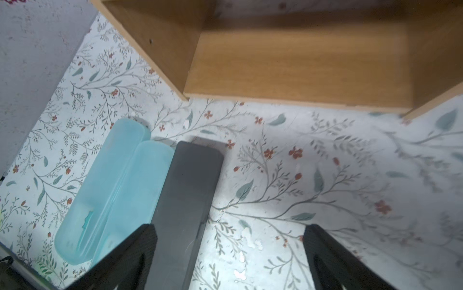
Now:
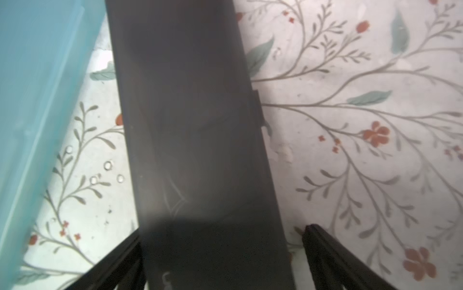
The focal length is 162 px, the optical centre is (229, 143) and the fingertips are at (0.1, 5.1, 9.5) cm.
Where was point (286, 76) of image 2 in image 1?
[259, 201]
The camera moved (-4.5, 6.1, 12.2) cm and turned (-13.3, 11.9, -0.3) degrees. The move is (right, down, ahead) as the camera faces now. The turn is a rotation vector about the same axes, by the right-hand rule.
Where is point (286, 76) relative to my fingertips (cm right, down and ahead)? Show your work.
In image 1: (259, 201)
Lens distortion: small, but non-square pixels can throw off triangulation
Estimated depth ≈ 10.8 cm
Right of the camera ≈ 3.8 cm
Down from the camera ≈ -4.2 cm
From the fingertips = (right, down, depth) - fingertips = (3.8, -4.2, 10.8) - (0.1, 5.1, 9.5) = (3.7, -9.3, 1.3) cm
Would closing now pinch that exact spot? no
